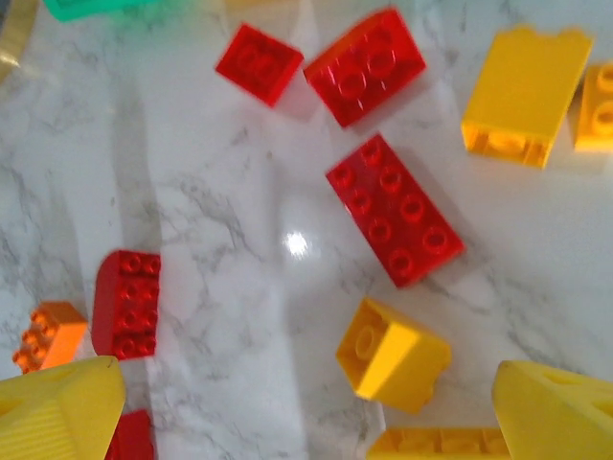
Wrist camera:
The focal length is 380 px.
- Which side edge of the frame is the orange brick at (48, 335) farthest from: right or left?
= right
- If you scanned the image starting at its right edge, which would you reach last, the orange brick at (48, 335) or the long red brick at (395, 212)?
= the orange brick
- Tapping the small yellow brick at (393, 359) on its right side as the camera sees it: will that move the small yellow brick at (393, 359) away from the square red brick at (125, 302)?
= no
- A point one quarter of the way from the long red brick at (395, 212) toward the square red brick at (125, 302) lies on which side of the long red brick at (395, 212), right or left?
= left
